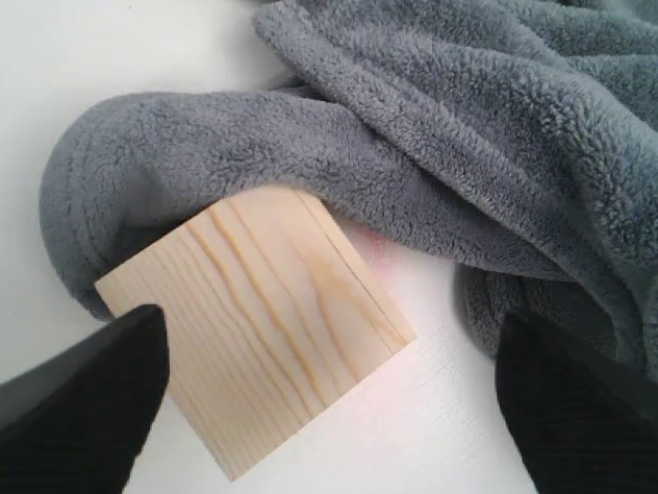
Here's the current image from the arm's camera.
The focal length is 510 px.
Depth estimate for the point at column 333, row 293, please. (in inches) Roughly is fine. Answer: 7 inches.
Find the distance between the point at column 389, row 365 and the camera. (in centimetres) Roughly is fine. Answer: 26 centimetres.
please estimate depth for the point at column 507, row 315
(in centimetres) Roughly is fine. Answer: 12 centimetres.
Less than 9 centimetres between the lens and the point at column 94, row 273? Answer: No.
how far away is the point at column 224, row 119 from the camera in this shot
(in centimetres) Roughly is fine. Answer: 18 centimetres.
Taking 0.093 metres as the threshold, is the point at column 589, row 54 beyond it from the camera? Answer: Yes.
